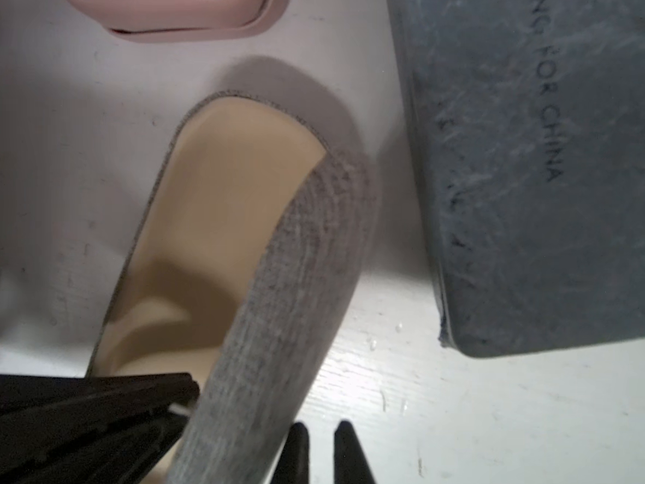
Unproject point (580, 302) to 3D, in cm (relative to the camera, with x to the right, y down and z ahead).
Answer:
(7.4, 1.6, 10.7)

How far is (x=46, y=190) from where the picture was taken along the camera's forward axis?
150 millimetres

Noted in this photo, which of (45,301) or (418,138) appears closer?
(418,138)

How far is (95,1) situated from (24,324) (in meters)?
0.134

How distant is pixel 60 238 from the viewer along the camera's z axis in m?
0.154

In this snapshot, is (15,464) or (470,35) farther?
(470,35)

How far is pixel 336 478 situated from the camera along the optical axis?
0.257ft

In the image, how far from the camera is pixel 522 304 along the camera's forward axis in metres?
0.109

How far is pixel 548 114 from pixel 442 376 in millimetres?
98

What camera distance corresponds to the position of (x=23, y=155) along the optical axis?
0.485 feet

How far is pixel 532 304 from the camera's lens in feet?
0.357

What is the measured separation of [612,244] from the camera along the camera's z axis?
0.103m

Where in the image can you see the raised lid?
(290,304)

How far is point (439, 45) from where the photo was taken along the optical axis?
0.324 feet

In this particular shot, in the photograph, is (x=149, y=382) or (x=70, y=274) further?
(x=70, y=274)

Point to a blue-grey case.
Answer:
(538, 133)

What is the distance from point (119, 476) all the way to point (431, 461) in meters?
0.119

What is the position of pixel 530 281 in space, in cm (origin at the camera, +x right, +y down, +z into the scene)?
(6.0, 1.0, 10.8)

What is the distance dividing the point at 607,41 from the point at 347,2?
7.8 centimetres
